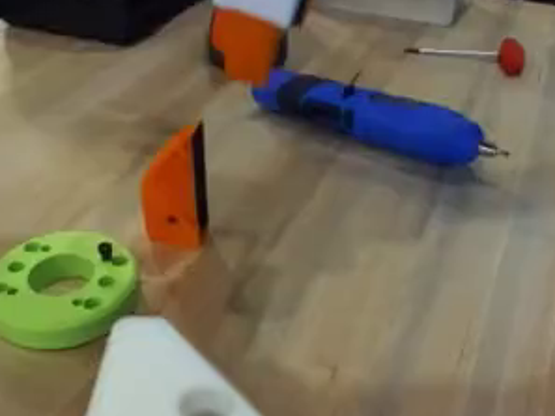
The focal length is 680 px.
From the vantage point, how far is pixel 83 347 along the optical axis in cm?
38.3

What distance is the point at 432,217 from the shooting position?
0.496 metres

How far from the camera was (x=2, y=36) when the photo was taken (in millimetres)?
755

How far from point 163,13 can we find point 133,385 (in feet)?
2.354

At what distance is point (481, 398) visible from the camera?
14.13 inches

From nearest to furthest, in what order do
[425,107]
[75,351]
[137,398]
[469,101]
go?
[137,398], [75,351], [425,107], [469,101]

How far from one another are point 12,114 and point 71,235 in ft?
0.751

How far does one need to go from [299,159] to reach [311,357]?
0.714ft

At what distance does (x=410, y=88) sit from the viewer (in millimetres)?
677

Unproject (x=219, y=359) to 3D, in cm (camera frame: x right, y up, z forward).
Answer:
(-3.2, -8.5, 37.8)

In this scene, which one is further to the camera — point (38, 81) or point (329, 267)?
point (38, 81)

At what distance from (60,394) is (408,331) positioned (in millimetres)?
198

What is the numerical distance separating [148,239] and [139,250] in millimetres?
13

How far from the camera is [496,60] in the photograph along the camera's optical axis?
74.0 centimetres

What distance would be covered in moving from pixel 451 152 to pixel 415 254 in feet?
0.357

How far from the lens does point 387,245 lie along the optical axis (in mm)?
468

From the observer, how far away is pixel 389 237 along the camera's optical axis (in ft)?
1.554

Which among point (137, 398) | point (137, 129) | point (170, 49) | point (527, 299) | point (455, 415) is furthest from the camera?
point (170, 49)

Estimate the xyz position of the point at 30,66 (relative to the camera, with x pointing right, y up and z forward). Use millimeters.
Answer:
(-245, 141, 694)

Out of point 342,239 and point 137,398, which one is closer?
point 137,398

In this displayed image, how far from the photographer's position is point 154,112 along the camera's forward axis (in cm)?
61.8

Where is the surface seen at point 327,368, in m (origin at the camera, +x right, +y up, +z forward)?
(0.028, -0.090, 0.374)

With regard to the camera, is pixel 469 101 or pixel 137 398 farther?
pixel 469 101
